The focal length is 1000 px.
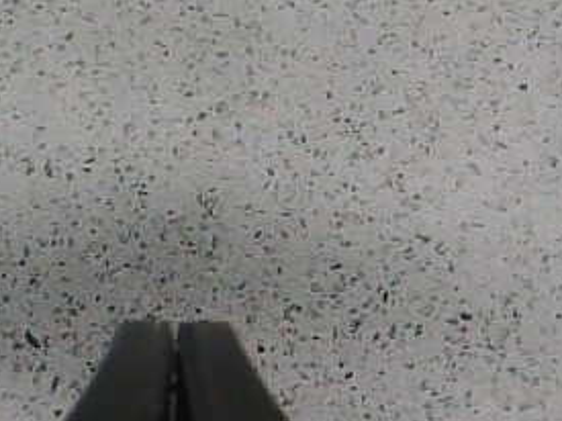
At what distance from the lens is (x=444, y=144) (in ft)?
1.01

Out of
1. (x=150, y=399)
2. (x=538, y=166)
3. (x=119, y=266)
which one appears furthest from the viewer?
(x=538, y=166)

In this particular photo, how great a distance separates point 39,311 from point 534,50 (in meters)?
0.17

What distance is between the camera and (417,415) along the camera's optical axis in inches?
10.94

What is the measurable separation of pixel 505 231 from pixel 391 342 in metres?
0.05

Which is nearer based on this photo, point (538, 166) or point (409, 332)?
point (409, 332)

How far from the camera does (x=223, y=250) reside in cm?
28.8

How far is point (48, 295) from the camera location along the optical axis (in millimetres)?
278

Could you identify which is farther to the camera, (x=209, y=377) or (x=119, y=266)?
(x=119, y=266)

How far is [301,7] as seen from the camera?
0.32m

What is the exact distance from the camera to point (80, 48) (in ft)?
1.00

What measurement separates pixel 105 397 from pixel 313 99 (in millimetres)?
222

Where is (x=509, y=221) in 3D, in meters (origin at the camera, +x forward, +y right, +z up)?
(0.300, 0.065, -0.003)

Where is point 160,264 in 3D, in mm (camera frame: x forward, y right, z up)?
(284, -34, -15)

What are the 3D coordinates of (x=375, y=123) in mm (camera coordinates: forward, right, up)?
(307, 28, 26)

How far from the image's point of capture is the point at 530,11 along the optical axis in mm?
326

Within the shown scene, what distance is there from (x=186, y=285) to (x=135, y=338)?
0.18 m

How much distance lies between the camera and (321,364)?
0.28 meters

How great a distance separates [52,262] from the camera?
0.28 metres

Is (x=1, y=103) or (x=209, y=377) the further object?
(x=1, y=103)

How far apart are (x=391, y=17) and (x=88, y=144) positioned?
104mm

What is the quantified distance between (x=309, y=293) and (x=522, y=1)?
0.393 ft

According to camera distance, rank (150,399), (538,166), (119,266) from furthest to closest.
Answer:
(538,166)
(119,266)
(150,399)
